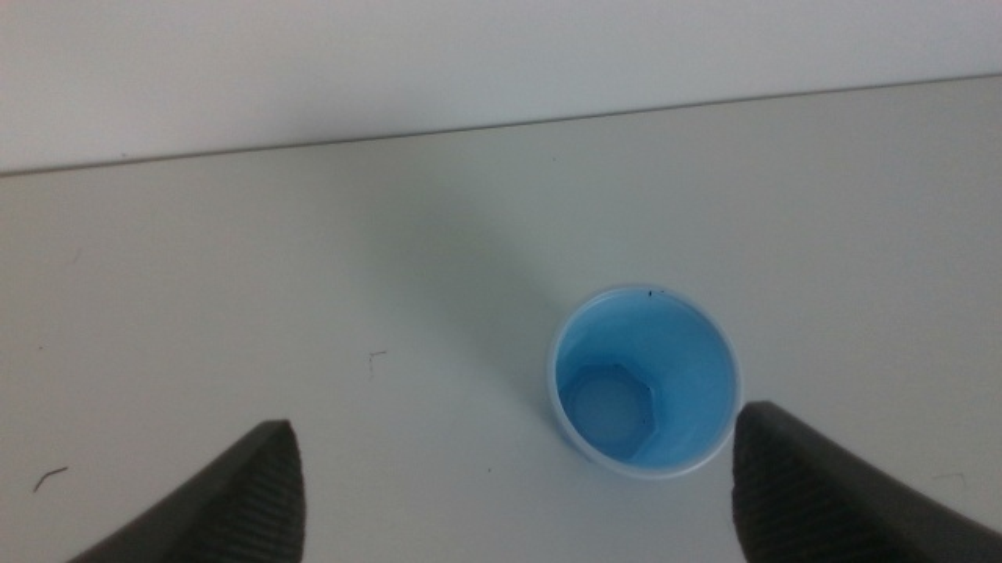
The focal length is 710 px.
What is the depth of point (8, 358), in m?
0.333
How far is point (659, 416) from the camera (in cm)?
32.5
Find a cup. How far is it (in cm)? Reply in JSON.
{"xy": [642, 372], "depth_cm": 33.1}
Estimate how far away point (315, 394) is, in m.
0.333
